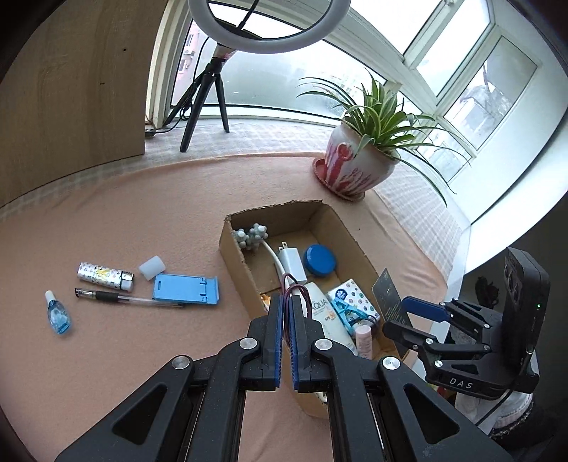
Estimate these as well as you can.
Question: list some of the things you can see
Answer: cardboard box, potted plant, tripod, ring light, pen, small bottle, robot gripper

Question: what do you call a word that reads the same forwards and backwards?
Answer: a palindrome

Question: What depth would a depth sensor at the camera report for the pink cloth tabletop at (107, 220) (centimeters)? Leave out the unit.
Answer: 23.4

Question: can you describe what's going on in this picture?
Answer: a black robot arm or gripper reaches over a table by some big windows, with a cardboard box full of assorted small items in front of it. a few loose things, like a pen and a little bottle, lie off to the left. there's also a potted plant and a ring light on a tripod near the window.

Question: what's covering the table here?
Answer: the table is covered with a plain pinkish cloth or mat.

